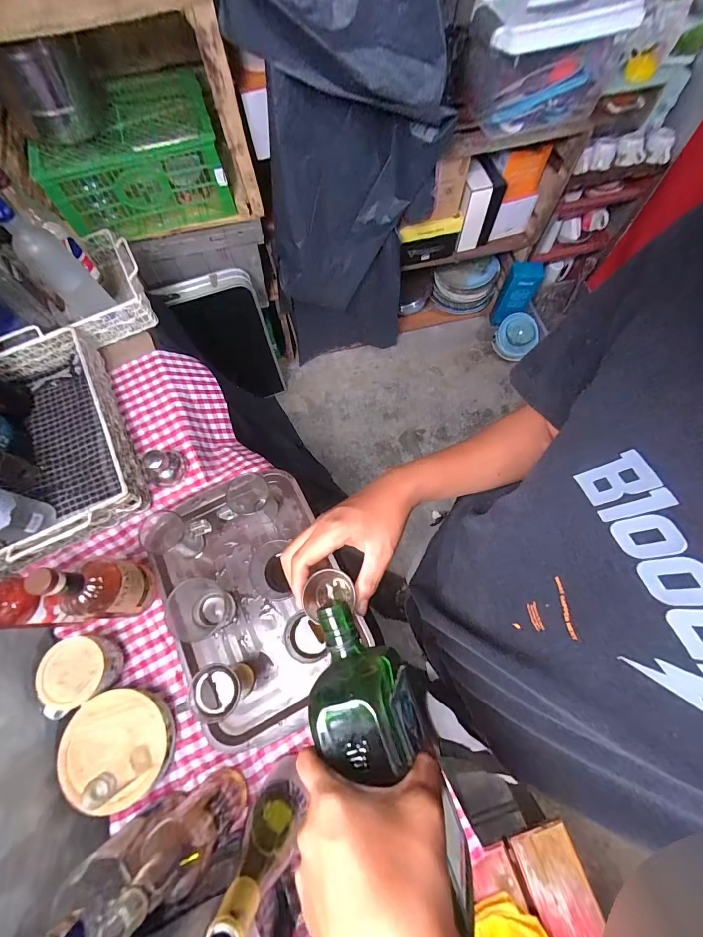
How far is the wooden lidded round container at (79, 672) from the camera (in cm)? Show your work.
Edge pixels: (37, 698), (119, 646)
True size ≈ 15.5 cm
Apparent size = √((119 - 37)² + (698 - 646)²) = 97 px
Focal length ≈ 380 px
Depth = focal length · true size / apparent size = 380 · 15.5 / 97 = 60.7 cm
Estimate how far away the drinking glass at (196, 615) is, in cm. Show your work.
Edge pixels: (164, 611), (236, 611)
True size ≈ 12.2 cm
Apparent size = 236 - 164 = 72 px
Depth = focal length · true size / apparent size = 380 · 12.2 / 72 = 64.4 cm
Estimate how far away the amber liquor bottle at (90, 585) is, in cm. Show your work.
Edge pixels: (25, 588), (156, 588)
True size ≈ 20.2 cm
Apparent size = 156 - 25 = 131 px
Depth = focal length · true size / apparent size = 380 · 20.2 / 131 = 58.6 cm
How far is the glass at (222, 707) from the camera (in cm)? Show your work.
Edge pixels: (190, 688), (254, 687)
True size ≈ 9.8 cm
Apparent size = √((254 - 190)² + (688 - 687)²) = 64 px
Depth = focal length · true size / apparent size = 380 · 9.8 / 64 = 58.2 cm
